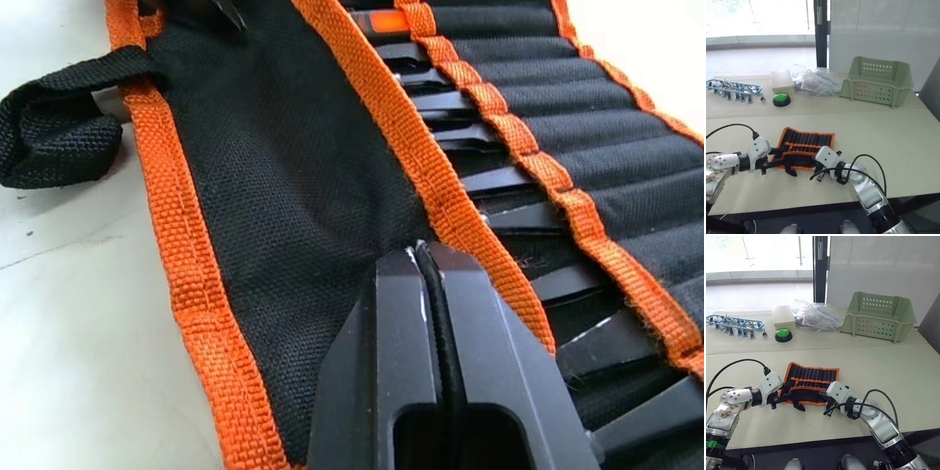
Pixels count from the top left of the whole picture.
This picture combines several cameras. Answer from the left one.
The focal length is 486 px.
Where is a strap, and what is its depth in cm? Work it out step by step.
Location: (50, 131)
Edges: (59, 72), (95, 179)
Size in the image = √((95 − 59)² + (179 − 72)²) = 113 px
Physical size ≈ 2.6 cm
Depth = focal length × physical size / size in the image = 486 × 2.6 / 113 = 11.2 cm
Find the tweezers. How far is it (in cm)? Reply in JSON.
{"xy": [518, 174], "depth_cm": 13.2}
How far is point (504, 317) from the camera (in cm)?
6.9
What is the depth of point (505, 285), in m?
0.102
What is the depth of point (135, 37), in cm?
13.6
